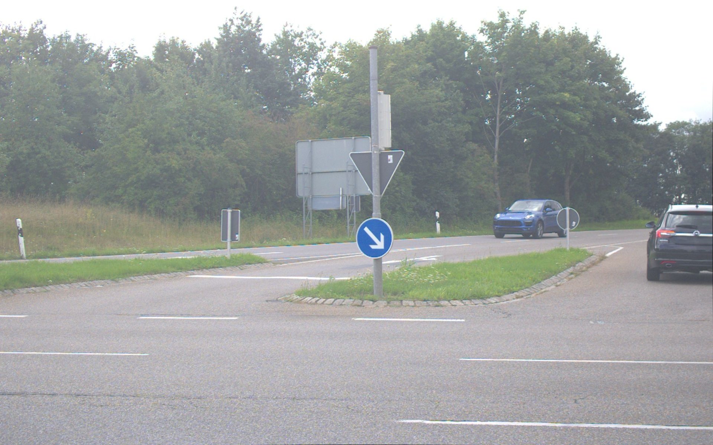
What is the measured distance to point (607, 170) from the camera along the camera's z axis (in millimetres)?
75901

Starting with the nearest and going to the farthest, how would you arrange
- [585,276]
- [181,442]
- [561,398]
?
[181,442] → [561,398] → [585,276]

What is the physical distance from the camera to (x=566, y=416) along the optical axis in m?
8.88

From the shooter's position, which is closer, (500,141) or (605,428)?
(605,428)

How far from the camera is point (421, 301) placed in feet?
60.8

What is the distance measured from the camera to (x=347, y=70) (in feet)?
197

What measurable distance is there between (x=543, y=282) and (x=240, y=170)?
92.1ft

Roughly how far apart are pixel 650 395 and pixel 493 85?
63294mm

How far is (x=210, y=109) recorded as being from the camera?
5236cm

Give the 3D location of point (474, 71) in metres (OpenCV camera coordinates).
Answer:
(6.81, -8.31, 72.33)

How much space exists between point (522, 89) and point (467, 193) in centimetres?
1054

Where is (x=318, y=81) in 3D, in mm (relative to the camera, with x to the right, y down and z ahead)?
(-2035, -7725, 72216)

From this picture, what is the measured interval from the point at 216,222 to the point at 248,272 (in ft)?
67.7

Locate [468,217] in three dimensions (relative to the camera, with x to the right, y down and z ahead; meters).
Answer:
(5.59, -0.04, 62.26)

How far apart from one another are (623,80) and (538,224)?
26.1 m

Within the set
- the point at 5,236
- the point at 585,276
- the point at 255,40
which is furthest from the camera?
the point at 255,40

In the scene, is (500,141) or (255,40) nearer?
(255,40)

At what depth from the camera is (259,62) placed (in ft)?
219

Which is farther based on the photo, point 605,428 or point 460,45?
point 460,45

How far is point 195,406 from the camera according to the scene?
369 inches

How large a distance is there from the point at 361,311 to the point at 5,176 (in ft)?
134

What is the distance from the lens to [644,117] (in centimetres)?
7566

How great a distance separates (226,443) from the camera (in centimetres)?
795
